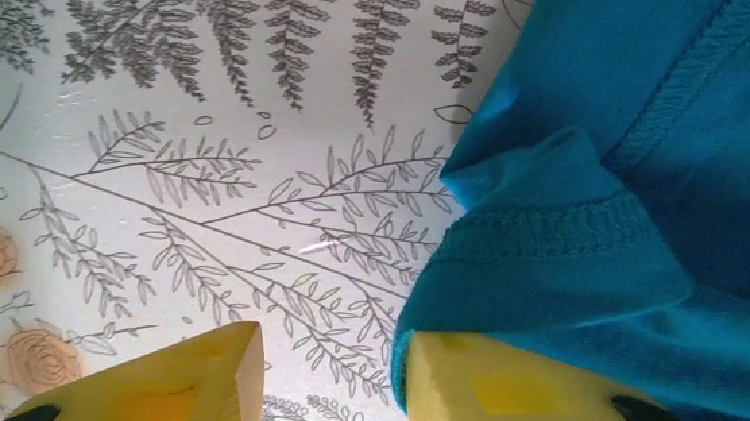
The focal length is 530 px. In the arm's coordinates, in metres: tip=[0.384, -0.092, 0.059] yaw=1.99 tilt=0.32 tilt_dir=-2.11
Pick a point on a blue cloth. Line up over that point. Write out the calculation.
Blue cloth: pixel (595, 254)
Spot straight below the gripper: (362, 254)
Error right in the picture ≈ 0.047 m
Error up in the picture ≈ 0.014 m
Picture right, in the arm's axes = (cos(yaw), sin(yaw)) = (cos(1.99), sin(1.99)) = (-0.407, 0.913)
Picture up, in the arm's axes = (-sin(yaw), cos(yaw)) = (-0.913, -0.407)
Move = error right × picture right + error up × picture up = 0.047 × (-0.407, 0.913) + 0.014 × (-0.913, -0.407) = (-0.032, 0.037) m
Target = tip + move = (0.384, -0.092) + (-0.032, 0.037) = (0.352, -0.055) m
Distance to move = √((-0.032)² + 0.037²) = 0.049 m
Lined up already (within 0.02 m)? 0.049 ≥ 0.02, so no
